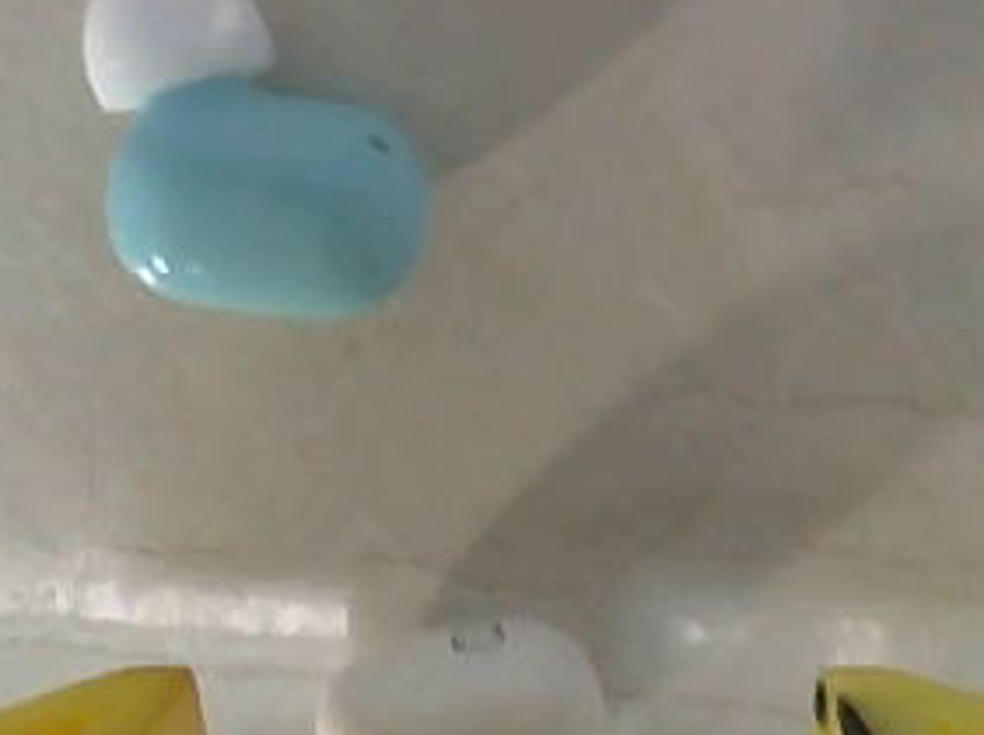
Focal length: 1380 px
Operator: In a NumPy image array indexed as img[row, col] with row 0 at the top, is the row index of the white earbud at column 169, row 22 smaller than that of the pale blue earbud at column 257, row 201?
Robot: Yes.
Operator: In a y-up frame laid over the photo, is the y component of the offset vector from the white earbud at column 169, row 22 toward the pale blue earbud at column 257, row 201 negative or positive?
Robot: Negative.
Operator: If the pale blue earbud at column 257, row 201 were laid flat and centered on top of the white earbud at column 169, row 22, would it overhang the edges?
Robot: Yes.
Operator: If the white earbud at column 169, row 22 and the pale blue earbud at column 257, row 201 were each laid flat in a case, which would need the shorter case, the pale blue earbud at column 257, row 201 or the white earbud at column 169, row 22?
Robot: The white earbud.
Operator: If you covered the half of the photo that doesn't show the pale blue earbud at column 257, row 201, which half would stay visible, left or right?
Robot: Left.
